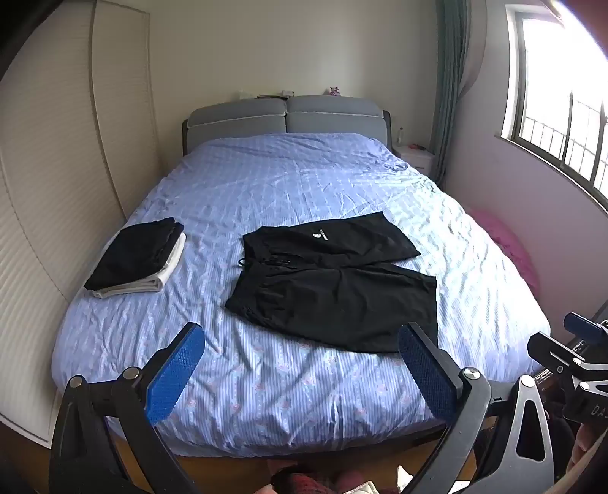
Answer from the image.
### For this image, determine the depth of the point at (281, 238). Round it. Tell me briefly.
I'd say 72 cm.

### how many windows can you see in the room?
there's one window.

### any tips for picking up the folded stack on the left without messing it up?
support it from underneath and keep it level so the folds stay neat.

### How far is the blue bed at (266, 190) from where the picture was taken? Round it. Tell me briefly.
Looks like 100 cm.

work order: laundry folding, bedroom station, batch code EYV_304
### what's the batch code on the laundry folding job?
EYV_304

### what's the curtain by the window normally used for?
blocking light and giving privacy

### Depth estimate for the point at (131, 111), please. Round it. Tell me briefly.
Depth: 134 cm.

